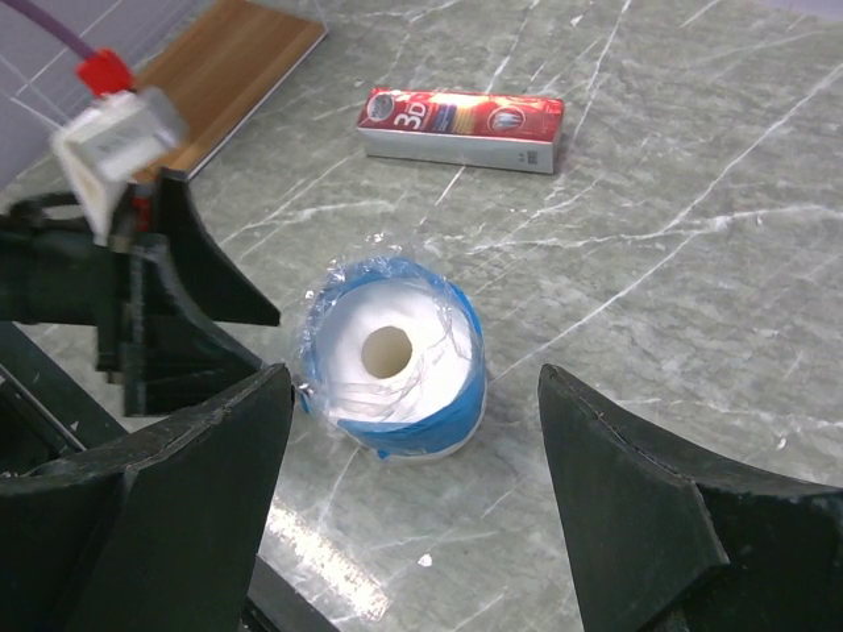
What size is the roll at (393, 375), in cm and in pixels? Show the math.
Actual size ~ 13.1 cm
Endpoints: (393, 257), (393, 458)
Size in pixels = 458 - 257 = 201 px
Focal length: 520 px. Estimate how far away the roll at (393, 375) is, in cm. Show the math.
Distance from the camera = focal length * actual size / size in pixels = 520 * 13.1 / 201 = 33.9 cm
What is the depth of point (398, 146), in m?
0.513
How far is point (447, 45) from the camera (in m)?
0.593
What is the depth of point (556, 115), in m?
0.464
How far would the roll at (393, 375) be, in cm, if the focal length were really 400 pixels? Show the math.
Distance from the camera = focal length * actual size / size in pixels = 400 * 13.1 / 201 = 26.1 cm
